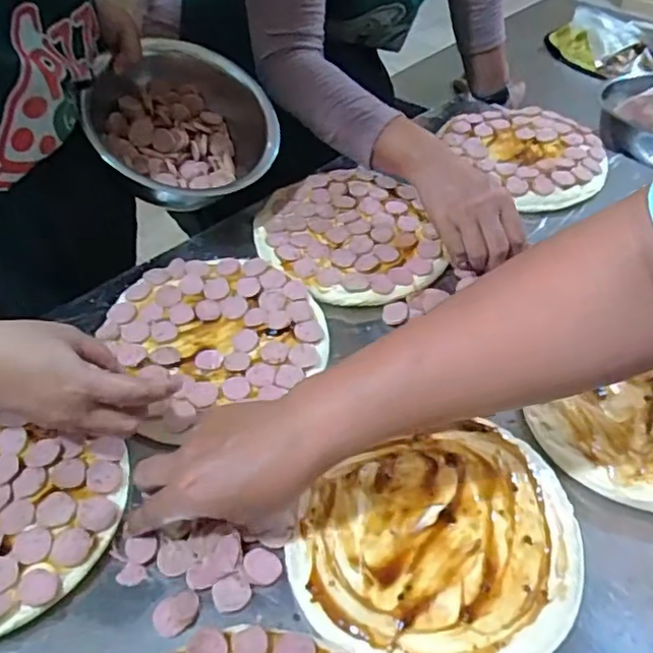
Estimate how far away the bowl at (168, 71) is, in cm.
65.5
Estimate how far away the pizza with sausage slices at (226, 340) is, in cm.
57.1
